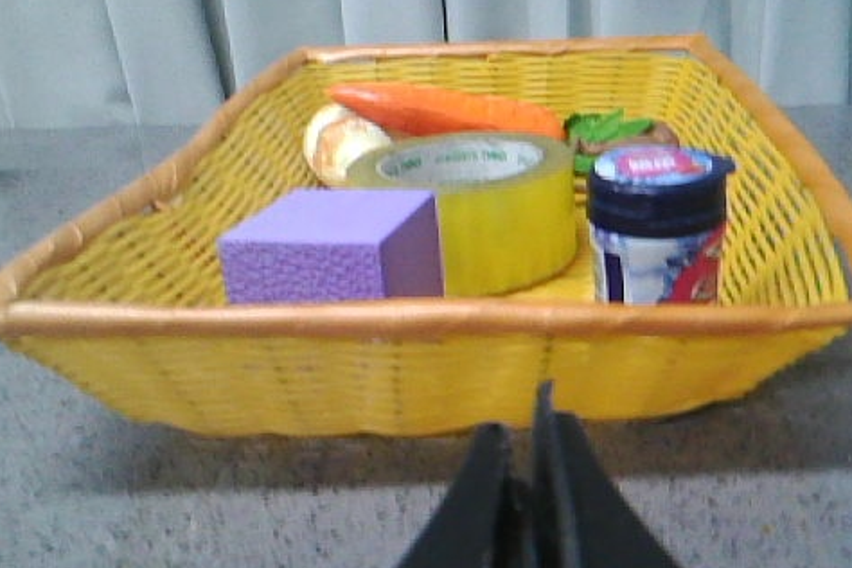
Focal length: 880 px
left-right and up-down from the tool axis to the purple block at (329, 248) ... 65 millimeters to the left, 33 millimeters down
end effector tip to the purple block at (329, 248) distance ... 190 millimeters
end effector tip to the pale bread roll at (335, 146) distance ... 407 millimeters
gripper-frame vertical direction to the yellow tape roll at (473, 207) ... down
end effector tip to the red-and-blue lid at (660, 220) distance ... 176 millimeters
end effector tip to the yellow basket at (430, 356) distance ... 148 millimeters
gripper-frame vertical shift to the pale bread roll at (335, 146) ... 52 millimeters down
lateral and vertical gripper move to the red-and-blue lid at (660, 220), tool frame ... 43 millimeters to the right, 21 millimeters down
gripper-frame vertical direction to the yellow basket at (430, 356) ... down
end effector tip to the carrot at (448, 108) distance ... 414 millimeters
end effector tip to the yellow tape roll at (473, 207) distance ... 269 millimeters
